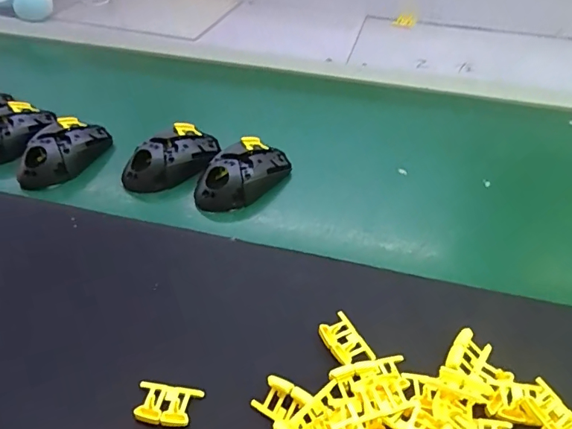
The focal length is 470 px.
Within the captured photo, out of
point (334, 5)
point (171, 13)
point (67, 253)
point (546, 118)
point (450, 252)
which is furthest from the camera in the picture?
point (334, 5)

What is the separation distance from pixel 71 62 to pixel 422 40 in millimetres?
618

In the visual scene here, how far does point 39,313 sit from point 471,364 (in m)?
0.356

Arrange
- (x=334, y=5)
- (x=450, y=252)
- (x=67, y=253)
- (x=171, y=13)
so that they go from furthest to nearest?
(x=334, y=5) > (x=171, y=13) > (x=450, y=252) > (x=67, y=253)

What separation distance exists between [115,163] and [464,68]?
553 mm

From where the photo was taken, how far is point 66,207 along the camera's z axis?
18.38 inches

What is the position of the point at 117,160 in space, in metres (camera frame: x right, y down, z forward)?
(-0.203, -0.065, 0.562)

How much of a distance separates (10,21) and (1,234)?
21.20 inches

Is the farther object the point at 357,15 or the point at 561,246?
the point at 357,15

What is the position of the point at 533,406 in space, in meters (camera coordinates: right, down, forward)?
(0.161, 0.125, 0.304)

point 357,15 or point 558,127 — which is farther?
point 357,15

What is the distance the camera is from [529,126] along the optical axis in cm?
64.2

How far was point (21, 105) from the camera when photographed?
572mm

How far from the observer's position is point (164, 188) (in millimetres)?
515

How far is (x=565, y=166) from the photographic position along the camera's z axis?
0.661 m

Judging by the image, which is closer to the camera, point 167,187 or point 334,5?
point 167,187

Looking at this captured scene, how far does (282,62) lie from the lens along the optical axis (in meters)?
0.754

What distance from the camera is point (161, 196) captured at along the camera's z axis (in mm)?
507

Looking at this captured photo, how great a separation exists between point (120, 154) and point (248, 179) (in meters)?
0.192

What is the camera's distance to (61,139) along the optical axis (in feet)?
1.704

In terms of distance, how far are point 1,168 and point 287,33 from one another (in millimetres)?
670

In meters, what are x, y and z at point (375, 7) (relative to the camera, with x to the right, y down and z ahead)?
(0.205, -0.473, 1.065)

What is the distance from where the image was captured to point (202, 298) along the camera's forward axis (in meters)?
0.415
